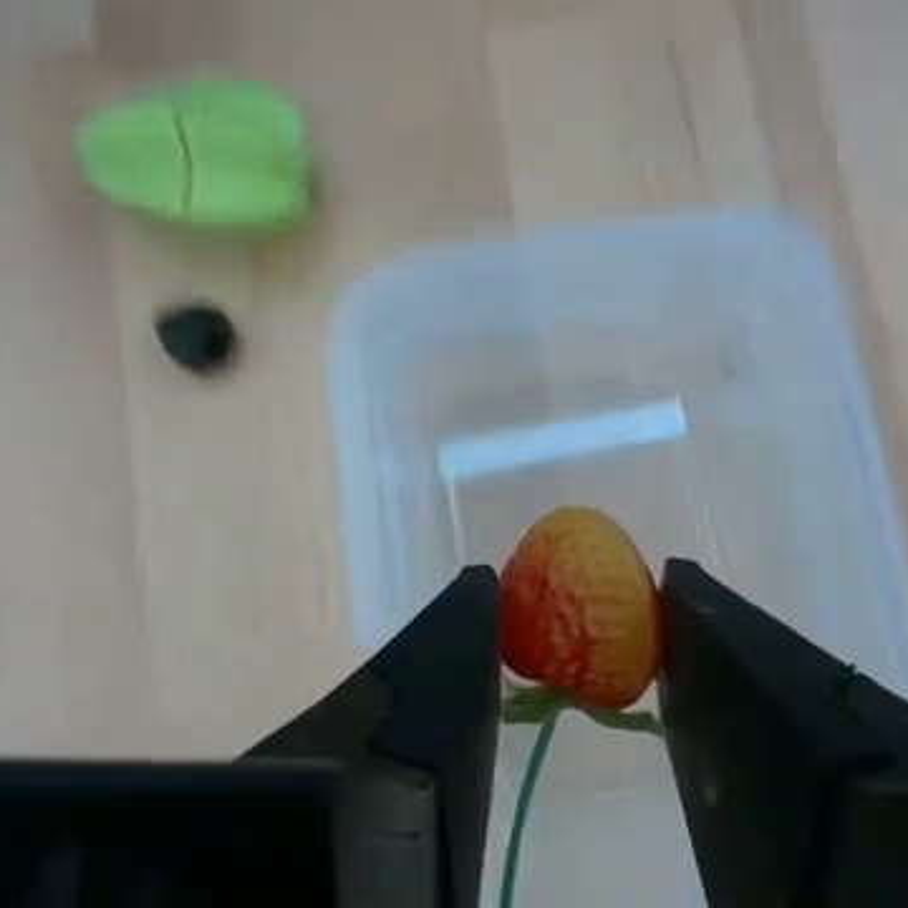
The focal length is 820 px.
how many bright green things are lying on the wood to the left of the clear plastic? there's one bright green thing there.
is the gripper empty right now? no, it's holding a red and yellow fruit-like thing with a green stem.
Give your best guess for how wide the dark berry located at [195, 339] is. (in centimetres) 2.3
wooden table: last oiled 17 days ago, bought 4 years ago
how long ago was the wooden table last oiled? 17 days ago
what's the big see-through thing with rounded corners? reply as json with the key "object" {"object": "plastic container"}
